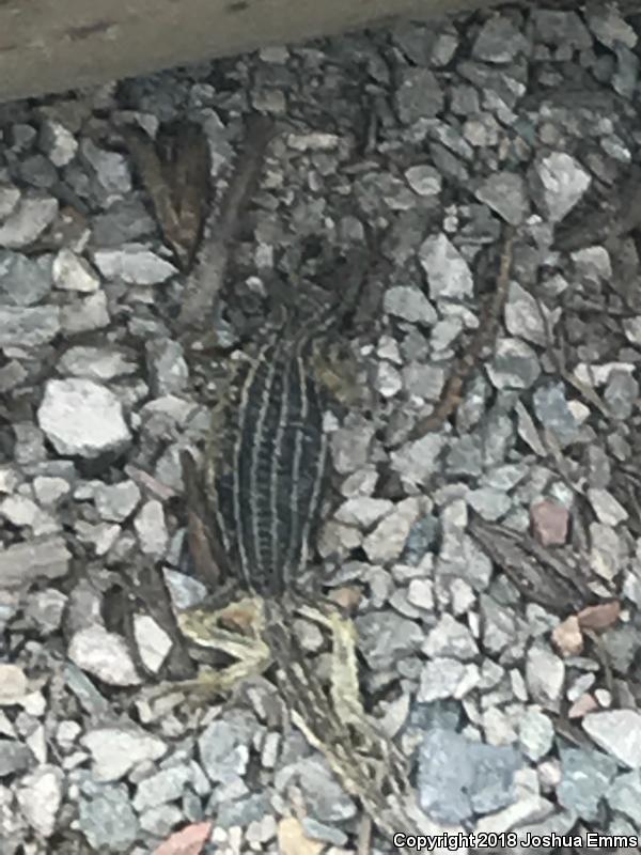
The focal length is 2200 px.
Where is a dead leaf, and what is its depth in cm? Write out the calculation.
Pixel: (175, 183)
Opposite edges: (163, 126), (190, 266)
Size in the image = sqrt((190 - 163)^2 + (266 - 126)^2) = 143 px
Physical size ≈ 3.1 cm
Depth = focal length * physical size / size in the image = 2200 * 3.1 / 143 = 47.7 cm
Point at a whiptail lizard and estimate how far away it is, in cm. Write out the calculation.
Pixel: (277, 560)
Opposite edges: (260, 351), (384, 829)
Size in the image = sqrt((384 - 260)^2 + (829 - 351)^2) = 494 px
Physical size ≈ 10.5 cm
Depth = focal length * physical size / size in the image = 2200 * 10.5 / 494 = 46.8 cm
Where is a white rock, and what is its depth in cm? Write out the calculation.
Pixel: (82, 418)
Opposite edges: (43, 398), (128, 442)
Size in the image = sqrt((128 - 43)^2 + (442 - 398)^2) = 96 px
Physical size ≈ 2.0 cm
Depth = focal length * physical size / size in the image = 2200 * 2.0 / 96 = 45.8 cm
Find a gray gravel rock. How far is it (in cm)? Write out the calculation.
Pixel: (464, 776)
Opposite edges: (418, 774), (513, 779)
Size in the image = sqrt((513 - 418)^2 + (779 - 774)^2) = 95 px
Physical size ≈ 2.0 cm
Depth = focal length * physical size / size in the image = 2200 * 2.0 / 95 = 46.3 cm
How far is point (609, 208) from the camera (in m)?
0.50
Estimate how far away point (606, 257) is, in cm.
49.9
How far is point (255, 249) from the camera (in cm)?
48.5
